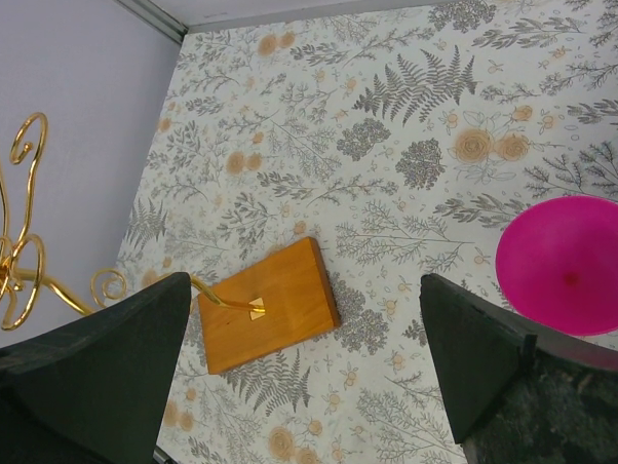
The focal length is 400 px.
<question>Along the viewing direction, how far away is the spot at x=363, y=124?
(A) 107.9 inches
(B) 62.4 inches
(C) 36.1 inches
(D) 20.9 inches</question>
<answer>(D)</answer>
<question>What's the range from the camera to the spot at x=589, y=43?
(A) 9.3 inches
(B) 46.1 inches
(C) 27.0 inches
(D) 15.9 inches</question>
<answer>(D)</answer>
<question>The spot at x=390, y=377 or the spot at x=274, y=186: which one is farther away from the camera?
(A) the spot at x=390, y=377
(B) the spot at x=274, y=186</question>
<answer>(B)</answer>
<question>40 inches — is the spot at x=389, y=201 closer than that to the camera?
(A) No
(B) Yes</question>
<answer>(B)</answer>
<question>From where this photo was taken, how far away is the spot at x=437, y=442?
(A) 16.1 inches
(B) 7.5 inches
(C) 3.5 inches</question>
<answer>(A)</answer>
